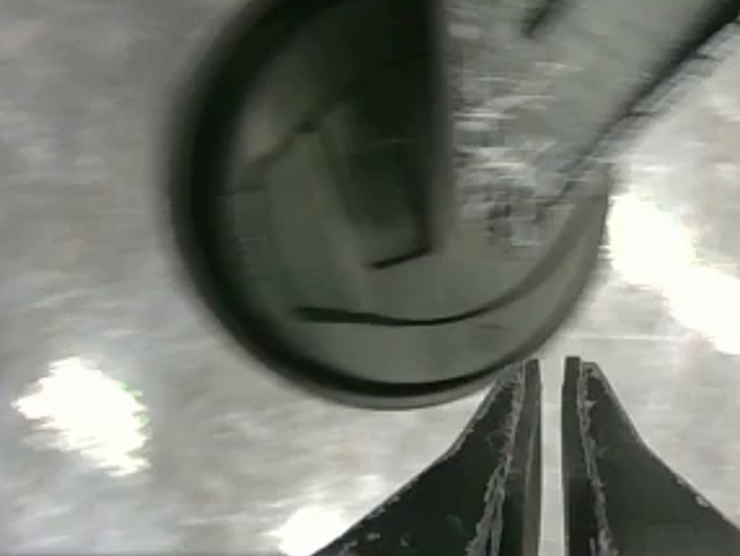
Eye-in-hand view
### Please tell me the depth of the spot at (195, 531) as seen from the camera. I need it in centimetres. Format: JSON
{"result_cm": 29.5}

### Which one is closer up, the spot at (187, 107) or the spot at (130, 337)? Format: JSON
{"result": "spot at (187, 107)"}

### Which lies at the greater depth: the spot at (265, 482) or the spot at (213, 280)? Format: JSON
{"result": "spot at (265, 482)"}

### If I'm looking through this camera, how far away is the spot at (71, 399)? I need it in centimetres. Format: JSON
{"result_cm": 28.6}

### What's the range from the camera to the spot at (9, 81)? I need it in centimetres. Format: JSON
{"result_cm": 27.5}

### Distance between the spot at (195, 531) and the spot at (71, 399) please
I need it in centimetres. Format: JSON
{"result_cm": 4.9}

